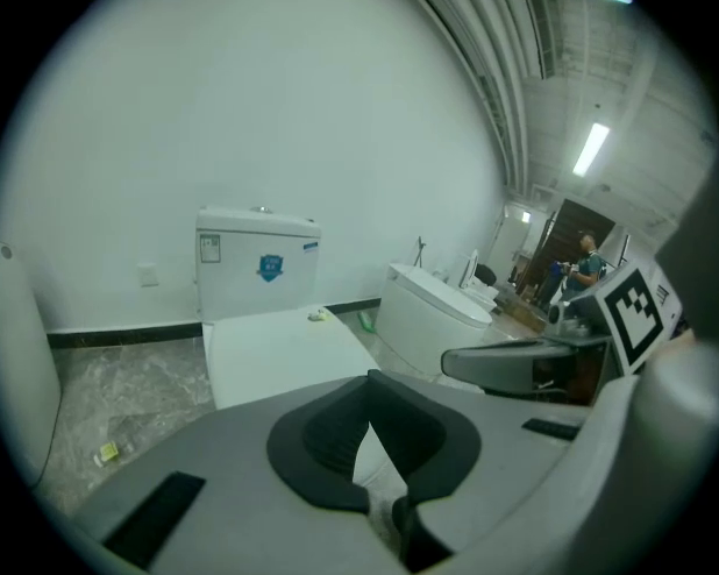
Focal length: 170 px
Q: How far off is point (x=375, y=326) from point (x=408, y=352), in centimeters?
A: 31.8cm
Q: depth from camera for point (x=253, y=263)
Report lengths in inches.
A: 15.4in
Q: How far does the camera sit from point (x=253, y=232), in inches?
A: 14.2in
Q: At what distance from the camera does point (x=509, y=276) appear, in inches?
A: 159.4in
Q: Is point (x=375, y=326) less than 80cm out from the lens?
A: No
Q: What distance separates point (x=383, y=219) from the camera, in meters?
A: 1.177m
